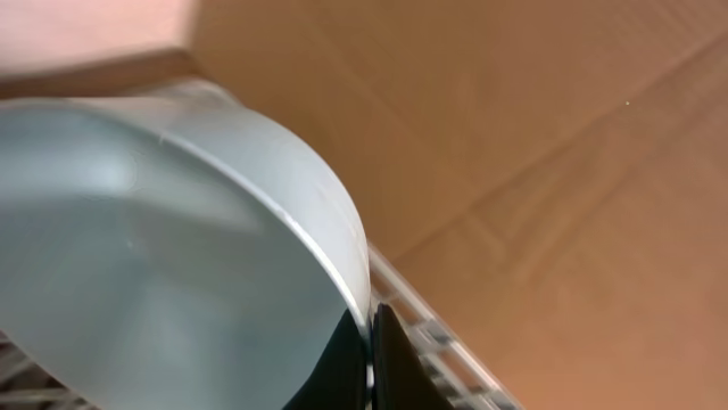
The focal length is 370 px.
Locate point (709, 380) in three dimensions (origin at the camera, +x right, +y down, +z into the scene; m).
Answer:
(0.325, 0.166, 0.343)

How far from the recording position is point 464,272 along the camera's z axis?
42.7 centimetres

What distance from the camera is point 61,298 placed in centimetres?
12.1

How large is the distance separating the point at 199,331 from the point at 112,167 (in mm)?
68

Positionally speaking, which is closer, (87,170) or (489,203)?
(87,170)

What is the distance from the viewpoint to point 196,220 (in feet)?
0.436

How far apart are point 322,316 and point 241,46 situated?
399 millimetres

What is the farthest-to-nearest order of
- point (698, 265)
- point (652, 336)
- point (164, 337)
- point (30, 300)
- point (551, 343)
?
1. point (551, 343)
2. point (652, 336)
3. point (698, 265)
4. point (164, 337)
5. point (30, 300)

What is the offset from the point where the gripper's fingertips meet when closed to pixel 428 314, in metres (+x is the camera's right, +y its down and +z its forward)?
(0.067, 0.075, 0.270)

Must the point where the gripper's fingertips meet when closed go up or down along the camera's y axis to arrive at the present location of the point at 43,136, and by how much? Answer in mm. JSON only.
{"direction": "up", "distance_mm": 54}

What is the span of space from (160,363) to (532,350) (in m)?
0.417

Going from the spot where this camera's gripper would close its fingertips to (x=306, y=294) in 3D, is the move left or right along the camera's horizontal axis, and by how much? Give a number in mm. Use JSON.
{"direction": "left", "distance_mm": 20}

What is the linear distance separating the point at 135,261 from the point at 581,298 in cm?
39.3

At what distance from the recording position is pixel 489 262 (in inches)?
15.98

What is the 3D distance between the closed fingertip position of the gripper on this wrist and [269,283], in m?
0.058

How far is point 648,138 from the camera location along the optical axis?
0.278 meters

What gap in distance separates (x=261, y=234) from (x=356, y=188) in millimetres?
316

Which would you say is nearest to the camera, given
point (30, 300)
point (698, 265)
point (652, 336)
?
point (30, 300)

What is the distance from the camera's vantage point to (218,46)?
0.452 meters

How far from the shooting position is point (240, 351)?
14.0 centimetres

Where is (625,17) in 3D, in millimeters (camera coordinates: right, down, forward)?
(182, -128, 251)

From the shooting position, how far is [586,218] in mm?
331

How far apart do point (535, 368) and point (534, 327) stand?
6.2 cm

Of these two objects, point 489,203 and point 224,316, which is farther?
point 489,203

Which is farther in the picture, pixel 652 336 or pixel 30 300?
pixel 652 336

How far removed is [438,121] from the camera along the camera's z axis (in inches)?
14.10

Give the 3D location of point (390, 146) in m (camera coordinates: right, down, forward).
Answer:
(0.033, -0.061, 0.399)
